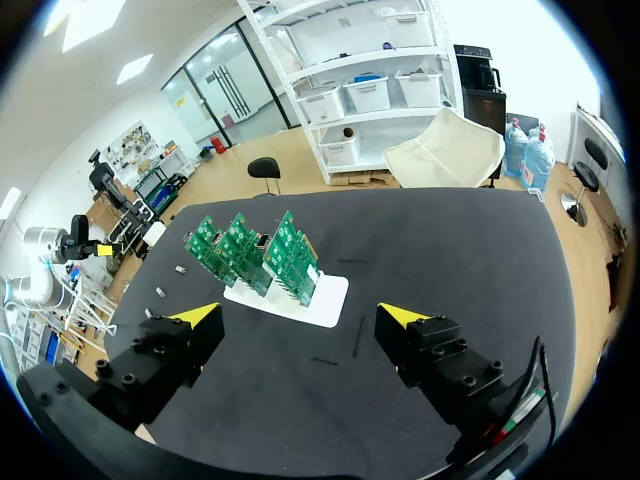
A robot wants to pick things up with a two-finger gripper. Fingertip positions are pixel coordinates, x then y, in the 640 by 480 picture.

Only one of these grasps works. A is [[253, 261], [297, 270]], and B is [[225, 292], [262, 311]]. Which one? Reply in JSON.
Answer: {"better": "A", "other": "misses"}

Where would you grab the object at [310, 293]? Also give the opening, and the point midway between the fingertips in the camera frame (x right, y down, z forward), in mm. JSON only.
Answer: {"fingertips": [[269, 280], [294, 223]], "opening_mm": 79, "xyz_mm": [-26, 18, 228]}

